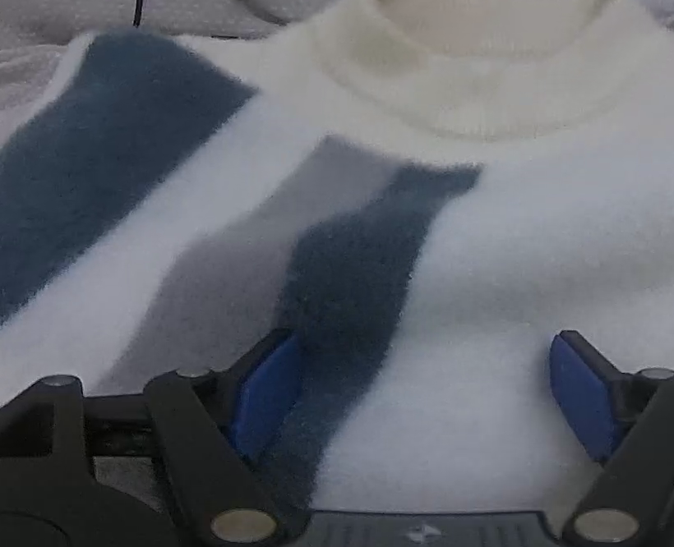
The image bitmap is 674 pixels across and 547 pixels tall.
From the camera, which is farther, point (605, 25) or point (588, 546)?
point (605, 25)

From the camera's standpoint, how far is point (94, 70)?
0.795ft

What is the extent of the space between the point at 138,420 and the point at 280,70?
0.762 feet

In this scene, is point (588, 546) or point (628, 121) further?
point (628, 121)

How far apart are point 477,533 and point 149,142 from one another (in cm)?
19.0

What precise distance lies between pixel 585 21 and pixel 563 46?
30mm

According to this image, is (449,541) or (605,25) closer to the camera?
(449,541)

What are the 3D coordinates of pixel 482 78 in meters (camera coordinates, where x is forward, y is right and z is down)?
(0.291, 0.072, -0.097)

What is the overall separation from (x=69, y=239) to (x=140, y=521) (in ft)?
0.481

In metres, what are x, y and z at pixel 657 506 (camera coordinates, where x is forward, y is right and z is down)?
(0.061, 0.036, 0.029)

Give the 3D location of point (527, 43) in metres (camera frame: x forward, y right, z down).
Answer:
(0.312, 0.104, -0.127)

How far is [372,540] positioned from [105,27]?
1.255 feet

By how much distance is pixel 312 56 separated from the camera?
299 millimetres

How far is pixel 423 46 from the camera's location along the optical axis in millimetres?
305

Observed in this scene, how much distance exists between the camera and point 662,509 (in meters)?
0.061

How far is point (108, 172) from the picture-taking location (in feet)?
0.677

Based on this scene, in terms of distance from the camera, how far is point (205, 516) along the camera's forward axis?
67 millimetres

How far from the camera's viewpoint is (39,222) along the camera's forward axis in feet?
0.637

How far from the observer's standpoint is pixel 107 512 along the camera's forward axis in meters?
0.065

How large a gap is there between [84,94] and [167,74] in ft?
0.120

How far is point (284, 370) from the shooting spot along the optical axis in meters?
0.130
